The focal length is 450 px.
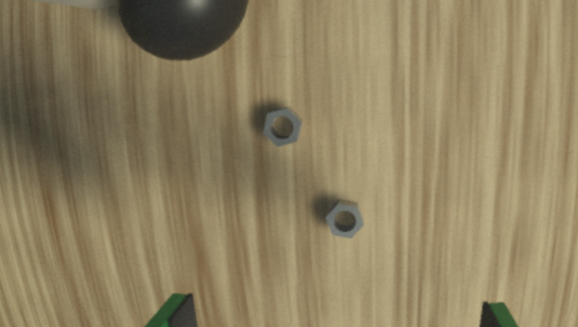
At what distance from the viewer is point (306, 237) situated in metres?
0.226

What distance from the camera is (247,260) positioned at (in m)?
0.234

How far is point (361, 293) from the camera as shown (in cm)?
22.8

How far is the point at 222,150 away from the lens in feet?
0.731

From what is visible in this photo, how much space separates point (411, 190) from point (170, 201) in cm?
12.3

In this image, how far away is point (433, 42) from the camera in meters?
0.196

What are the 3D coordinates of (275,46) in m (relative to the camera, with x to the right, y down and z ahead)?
(-0.007, -0.054, 0.208)

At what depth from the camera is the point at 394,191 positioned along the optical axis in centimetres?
21.3

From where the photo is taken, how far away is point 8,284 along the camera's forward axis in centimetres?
26.9

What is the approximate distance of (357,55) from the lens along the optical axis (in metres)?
0.203

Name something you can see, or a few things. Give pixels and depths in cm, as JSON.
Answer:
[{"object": "nut", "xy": [341, 229], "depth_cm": 21.6}]

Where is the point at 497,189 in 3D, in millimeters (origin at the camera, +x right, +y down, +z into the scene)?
(101, 12, 205)
